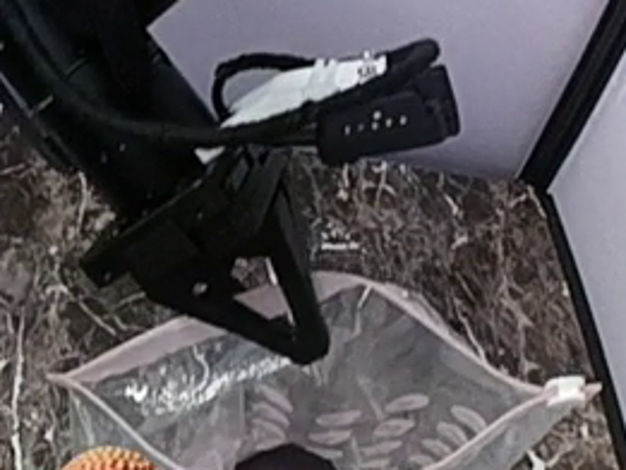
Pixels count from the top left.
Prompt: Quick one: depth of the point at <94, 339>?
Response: Approximately 24.9in

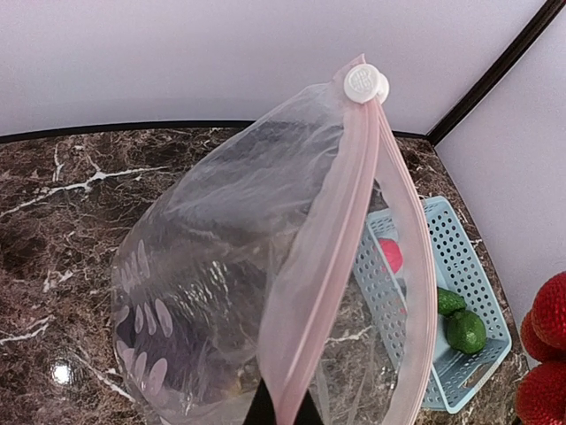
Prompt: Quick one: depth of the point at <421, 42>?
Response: Approximately 18.4in

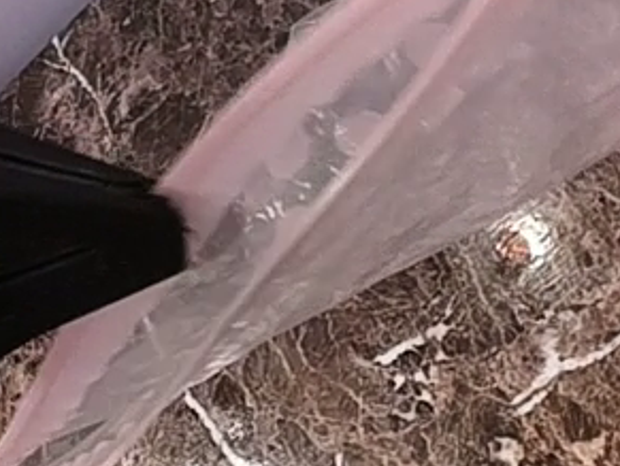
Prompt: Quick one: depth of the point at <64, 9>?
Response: Approximately 24.9in

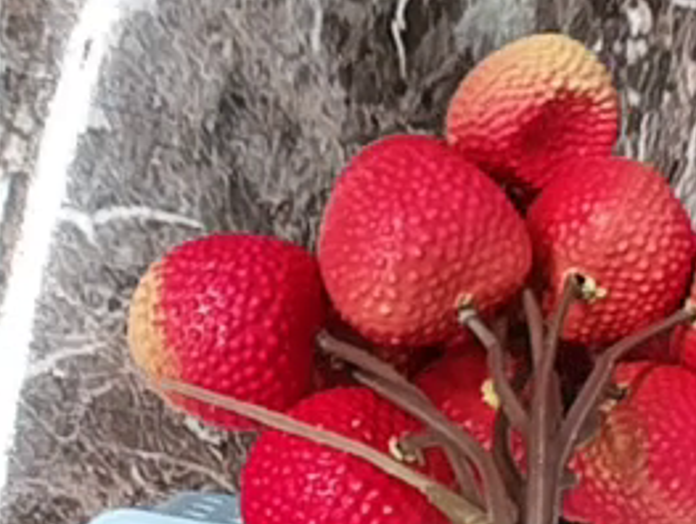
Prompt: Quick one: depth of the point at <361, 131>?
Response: Approximately 13.5in

